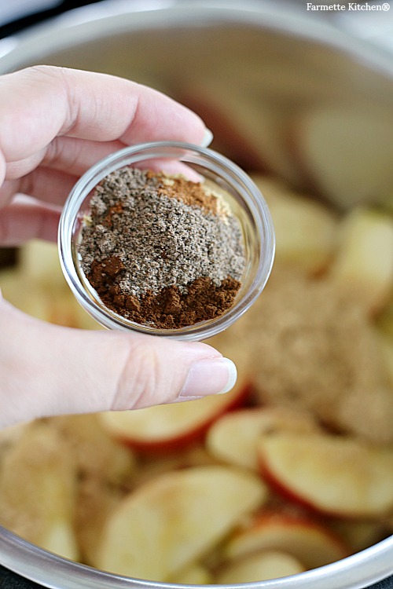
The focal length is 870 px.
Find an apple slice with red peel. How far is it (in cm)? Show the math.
Location: (178, 521)
Edges: (97, 563), (258, 478)
Apparent size = sqrt((258 - 97)**2 + (563 - 478)**2) = 182 px
Real size ~ 6.3 cm
Distance from the camera = focal length * real size / apparent size = 870 * 6.3 / 182 = 30.1 cm
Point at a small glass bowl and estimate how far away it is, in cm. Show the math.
Location: (205, 170)
Edges: (59, 232), (271, 228)
Apparent size = sqrt((271 - 59)**2 + (232 - 228)**2) = 212 px
Real size ~ 6.1 cm
Distance from the camera = focal length * real size / apparent size = 870 * 6.1 / 212 = 25.0 cm
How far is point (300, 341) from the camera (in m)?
0.343
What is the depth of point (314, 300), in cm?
35.2
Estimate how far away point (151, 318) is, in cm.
22.8
